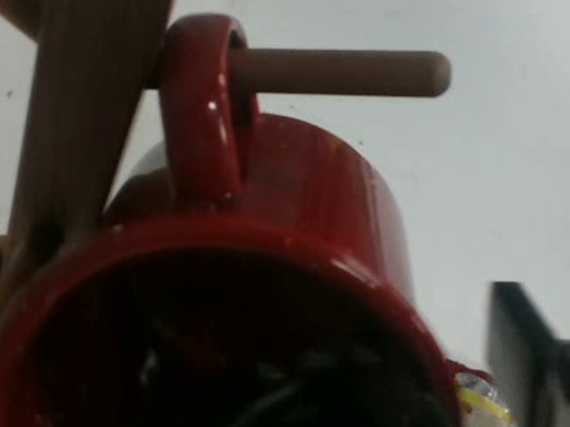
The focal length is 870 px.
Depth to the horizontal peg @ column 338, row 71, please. 172 millimetres, roughly.
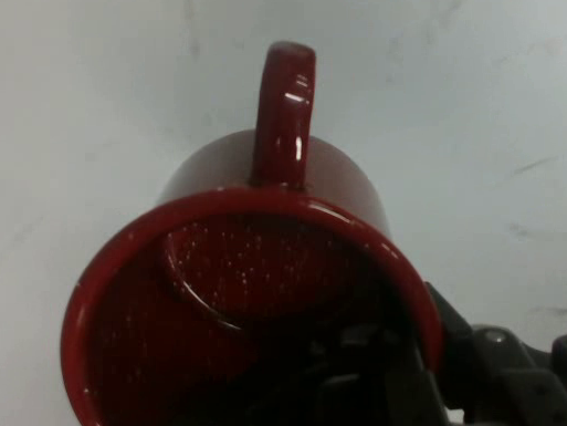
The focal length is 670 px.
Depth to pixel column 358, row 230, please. 135 millimetres, roughly.
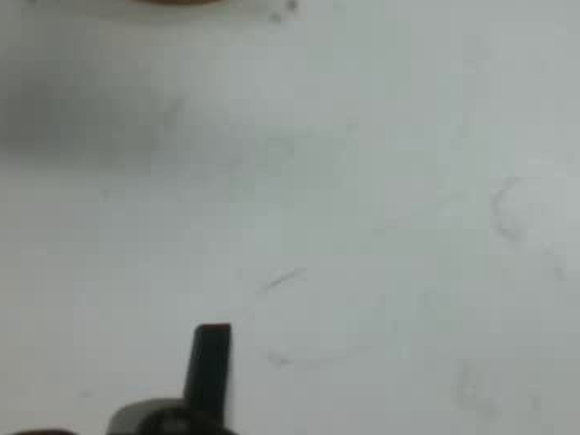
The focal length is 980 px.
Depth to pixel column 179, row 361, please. 447 millimetres, roughly.
